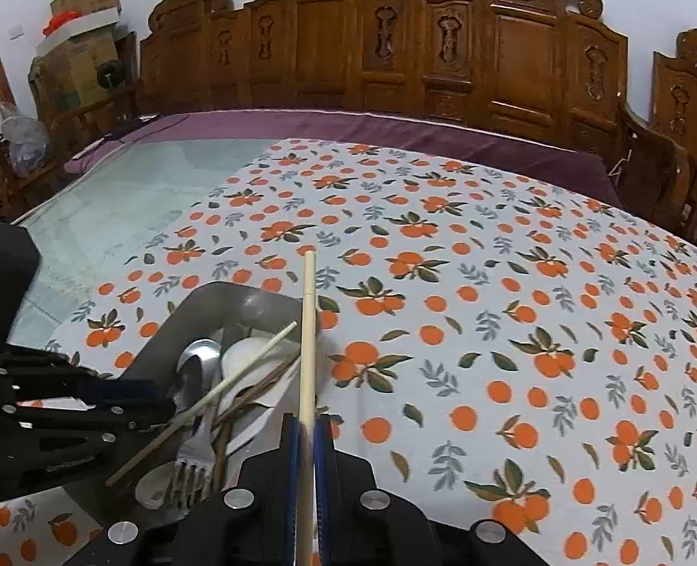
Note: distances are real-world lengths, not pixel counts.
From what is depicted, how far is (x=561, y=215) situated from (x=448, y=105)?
796 millimetres

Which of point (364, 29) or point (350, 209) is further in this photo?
point (364, 29)

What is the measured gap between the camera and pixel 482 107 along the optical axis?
3.476 feet

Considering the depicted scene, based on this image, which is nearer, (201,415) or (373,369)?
(201,415)

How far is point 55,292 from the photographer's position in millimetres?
406

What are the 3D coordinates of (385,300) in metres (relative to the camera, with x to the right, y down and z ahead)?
(0.036, 0.016, 0.352)

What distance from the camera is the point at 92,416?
0.466 feet

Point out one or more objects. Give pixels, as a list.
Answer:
- glass table (115, 200)

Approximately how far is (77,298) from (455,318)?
453 mm

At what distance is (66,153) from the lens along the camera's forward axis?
1.328 meters

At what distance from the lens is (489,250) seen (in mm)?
408

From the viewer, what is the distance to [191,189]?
0.578 meters

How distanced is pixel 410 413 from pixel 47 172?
6.416 ft

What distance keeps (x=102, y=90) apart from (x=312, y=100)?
3.706 ft

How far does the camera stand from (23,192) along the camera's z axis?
1.164 metres

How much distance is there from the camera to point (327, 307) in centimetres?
34.7

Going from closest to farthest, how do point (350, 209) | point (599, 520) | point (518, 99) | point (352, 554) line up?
point (352, 554) < point (599, 520) < point (350, 209) < point (518, 99)

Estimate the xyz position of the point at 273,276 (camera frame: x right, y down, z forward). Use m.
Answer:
(-0.077, -0.007, 0.381)
